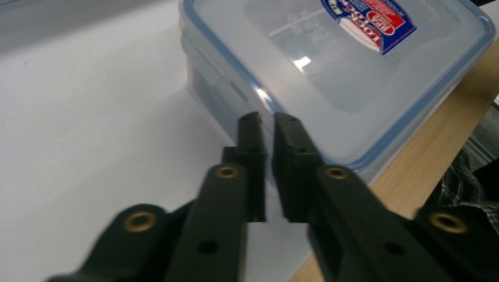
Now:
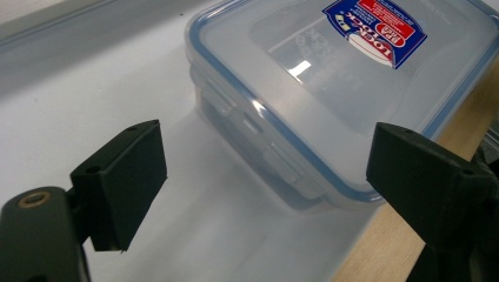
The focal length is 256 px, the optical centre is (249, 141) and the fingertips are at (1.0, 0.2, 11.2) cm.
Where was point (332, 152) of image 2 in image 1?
[316, 125]
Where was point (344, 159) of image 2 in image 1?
[330, 134]
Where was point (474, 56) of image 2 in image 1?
[461, 51]
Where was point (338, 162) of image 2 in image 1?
[322, 136]
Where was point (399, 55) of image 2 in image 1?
[387, 42]
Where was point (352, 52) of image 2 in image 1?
[342, 36]
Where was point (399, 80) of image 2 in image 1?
[385, 65]
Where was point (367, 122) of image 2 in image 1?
[352, 102]
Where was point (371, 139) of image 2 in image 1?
[355, 117]
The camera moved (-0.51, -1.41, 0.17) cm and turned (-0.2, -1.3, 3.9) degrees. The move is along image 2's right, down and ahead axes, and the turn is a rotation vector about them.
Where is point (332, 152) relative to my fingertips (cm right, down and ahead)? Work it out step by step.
Match in image 1: (316, 125)
Lens distortion: small
Without the rotation = (316, 125) rotated by (0.2, 1.3, -3.9) degrees = (321, 119)
Parallax in y = 119 - 152 = -33 px
Pixels from centre = 119 - 141 = -22 px
Depth = (focal length * move down - pixels from centre * move ahead) / parallax = (256 * (-1.41) - (-22) * 0.17) / (-33) = (-360.96 - (-3.74)) / (-33) = -357.22 / (-33) = 10.8 cm
Right of the camera = (x - centre x) * depth / focal length = (332 - 249) * 10.8 / 256 = 3.5 cm
Down from the camera = (y - centre y) * depth / focal length = (152 - 141) * 10.8 / 256 = 0.5 cm
Offset = (right, down, depth) - fingertips = (3.5, 0.5, 10.8) - (1.0, 0.2, 11.2) = (2.5, 0.3, -0.4) cm
Between the fingers? maybe
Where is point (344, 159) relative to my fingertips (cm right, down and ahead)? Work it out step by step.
Match in image 1: (330, 134)
Lens distortion: small
Without the rotation = (330, 134) rotated by (0.2, 1.3, -3.9) degrees = (336, 127)
Parallax in y = 127 - 159 = -32 px
Pixels from centre = 127 - 141 = -14 px
Depth = (focal length * move down - pixels from centre * move ahead) / parallax = (256 * (-1.41) - (-14) * 0.17) / (-32) = (-360.96 - (-2.38)) / (-32) = -358.58 / (-32) = 11.2 cm
Right of the camera = (x - centre x) * depth / focal length = (344 - 249) * 11.2 / 256 = 4.2 cm
Down from the camera = (y - centre y) * depth / focal length = (159 - 141) * 11.2 / 256 = 0.8 cm
Offset = (right, down, depth) - fingertips = (4.2, 0.8, 11.2) - (1.0, 0.2, 11.2) = (3.2, 0.6, 0.0) cm
Between the fingers? maybe
